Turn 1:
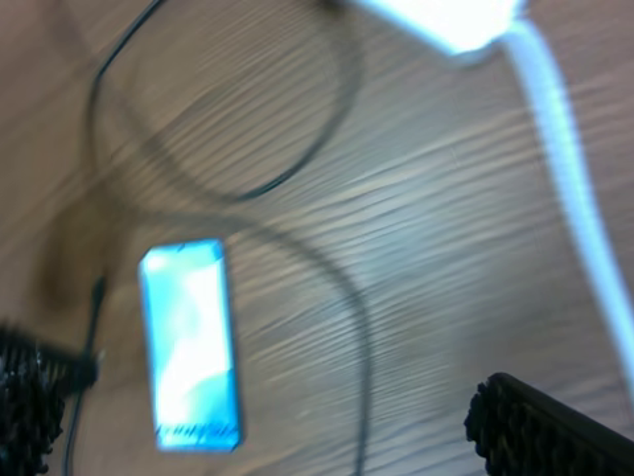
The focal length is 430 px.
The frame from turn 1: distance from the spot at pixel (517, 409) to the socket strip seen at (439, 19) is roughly 254 millimeters
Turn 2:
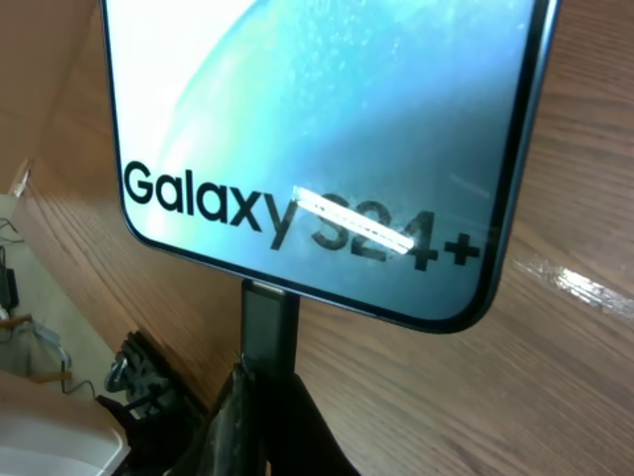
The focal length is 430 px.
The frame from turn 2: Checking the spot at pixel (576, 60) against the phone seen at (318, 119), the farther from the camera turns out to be the spot at pixel (576, 60).
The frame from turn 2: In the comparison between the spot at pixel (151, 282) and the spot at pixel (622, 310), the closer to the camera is the spot at pixel (622, 310).
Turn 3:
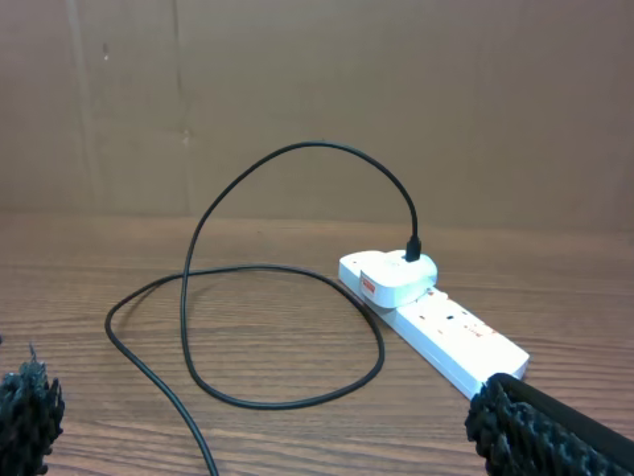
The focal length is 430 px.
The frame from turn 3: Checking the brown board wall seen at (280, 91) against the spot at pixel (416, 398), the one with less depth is the spot at pixel (416, 398).
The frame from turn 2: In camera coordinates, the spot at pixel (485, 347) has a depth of 391 millimeters.
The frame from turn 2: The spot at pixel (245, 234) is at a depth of 79 millimeters.
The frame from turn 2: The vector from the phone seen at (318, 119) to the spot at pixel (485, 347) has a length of 373 millimeters.
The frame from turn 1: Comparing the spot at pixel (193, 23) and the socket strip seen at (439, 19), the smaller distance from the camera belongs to the socket strip seen at (439, 19).
